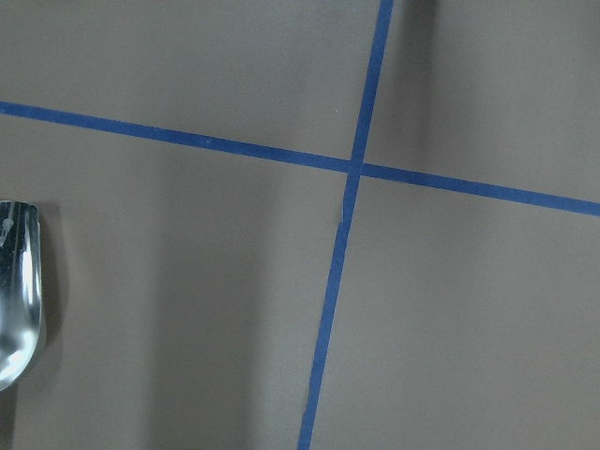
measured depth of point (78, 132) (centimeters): 35
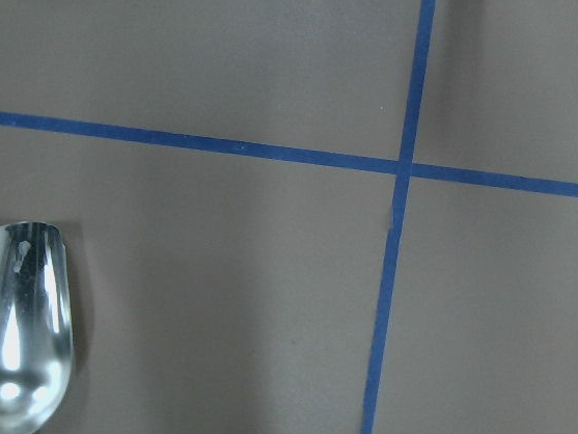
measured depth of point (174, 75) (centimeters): 35
